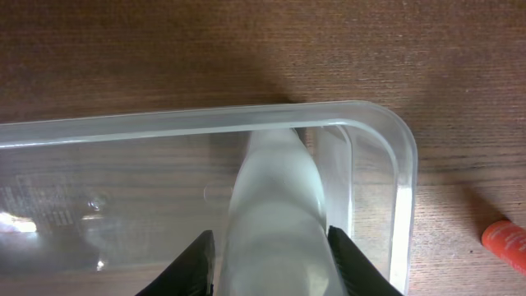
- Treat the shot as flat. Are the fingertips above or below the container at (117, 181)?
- Below.
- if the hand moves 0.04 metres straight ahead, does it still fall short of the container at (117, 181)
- Yes.
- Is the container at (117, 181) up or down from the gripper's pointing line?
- Down.
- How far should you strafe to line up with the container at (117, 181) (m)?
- 0.099 metres left.
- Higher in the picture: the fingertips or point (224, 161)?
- Point (224, 161).
